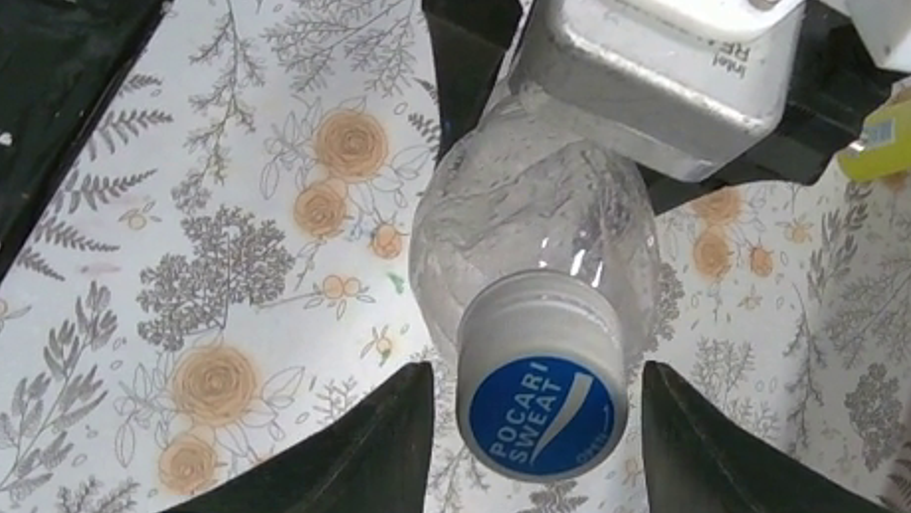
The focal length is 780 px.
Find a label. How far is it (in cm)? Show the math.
Location: (539, 416)
Edge pixels: (470, 416), (614, 416)
Size in pixels = 614 − 470 = 144 px
Physical size ≈ 2.5 cm
Depth = focal length × physical size / size in pixels = 780 × 2.5 / 144 = 13.5 cm
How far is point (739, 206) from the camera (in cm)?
52.5
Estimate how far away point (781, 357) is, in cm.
52.7
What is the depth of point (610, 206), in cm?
14.7
